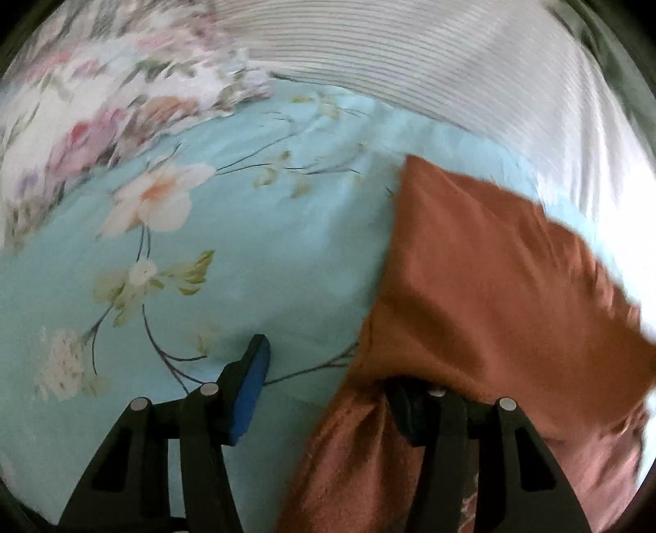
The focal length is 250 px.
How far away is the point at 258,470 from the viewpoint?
8.8 cm

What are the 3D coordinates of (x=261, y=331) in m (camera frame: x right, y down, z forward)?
(-0.033, 0.029, 0.128)

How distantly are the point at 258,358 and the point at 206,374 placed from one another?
3.3 cm

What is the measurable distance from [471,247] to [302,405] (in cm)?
15.4

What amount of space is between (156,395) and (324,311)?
102mm

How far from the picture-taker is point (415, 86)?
0.260 meters

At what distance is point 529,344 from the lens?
5.04 inches

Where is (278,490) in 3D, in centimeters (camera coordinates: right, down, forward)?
(-2.1, 9.8, 8.4)

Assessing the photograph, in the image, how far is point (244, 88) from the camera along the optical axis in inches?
10.72

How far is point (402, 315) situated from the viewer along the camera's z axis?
0.128 meters

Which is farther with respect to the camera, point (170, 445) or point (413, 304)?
point (413, 304)

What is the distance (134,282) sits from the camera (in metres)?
0.129

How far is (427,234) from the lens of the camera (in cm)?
16.1

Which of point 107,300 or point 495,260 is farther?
point 495,260

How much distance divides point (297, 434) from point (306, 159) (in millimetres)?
204

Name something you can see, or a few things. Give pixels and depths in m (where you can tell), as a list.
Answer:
- rust-orange garment (492, 279): 0.152 m
- light blue floral bedsheet (246, 246): 0.155 m
- pink floral cloth (103, 94)

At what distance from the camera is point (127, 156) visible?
0.193m

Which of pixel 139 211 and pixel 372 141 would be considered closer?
pixel 139 211
